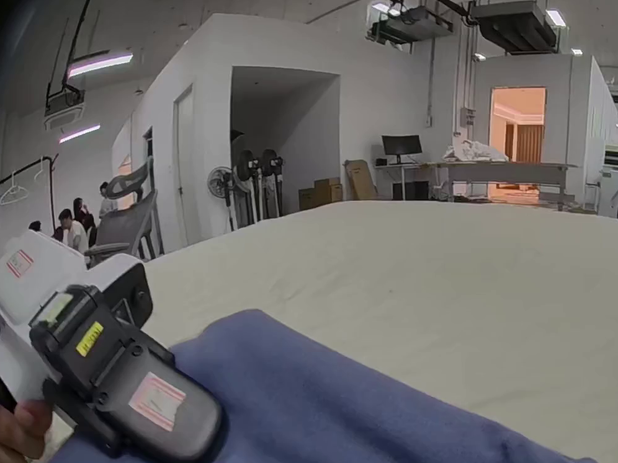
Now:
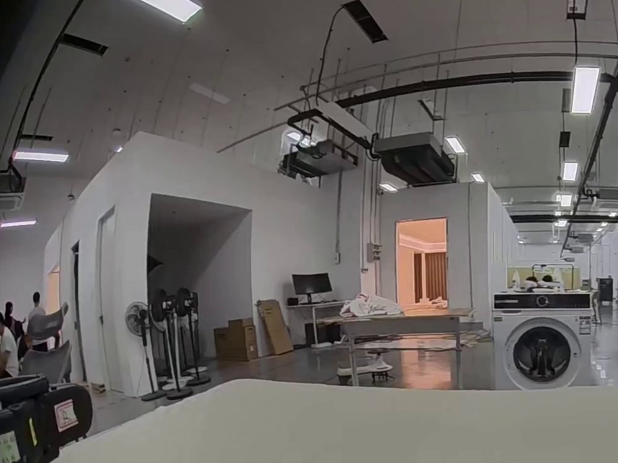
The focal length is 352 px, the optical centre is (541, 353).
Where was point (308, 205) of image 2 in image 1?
[399, 70]
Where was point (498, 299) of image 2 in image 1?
[609, 155]
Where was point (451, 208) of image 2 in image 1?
[551, 78]
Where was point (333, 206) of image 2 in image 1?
[425, 71]
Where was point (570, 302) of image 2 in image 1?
out of view
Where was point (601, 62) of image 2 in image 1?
out of view
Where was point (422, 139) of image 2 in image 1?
[524, 7]
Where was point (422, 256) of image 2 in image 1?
[514, 127]
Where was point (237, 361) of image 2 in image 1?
hidden
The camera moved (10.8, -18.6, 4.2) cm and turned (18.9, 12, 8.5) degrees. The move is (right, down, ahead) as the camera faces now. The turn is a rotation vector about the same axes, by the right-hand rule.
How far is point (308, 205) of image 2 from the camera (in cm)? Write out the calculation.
Match in image 1: (399, 70)
Lens distortion: too large to triangulate
Depth ≈ 535.1 cm
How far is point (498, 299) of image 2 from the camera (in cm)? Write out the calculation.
Match in image 1: (609, 155)
Lens distortion: too large to triangulate
Depth ≈ 207.1 cm
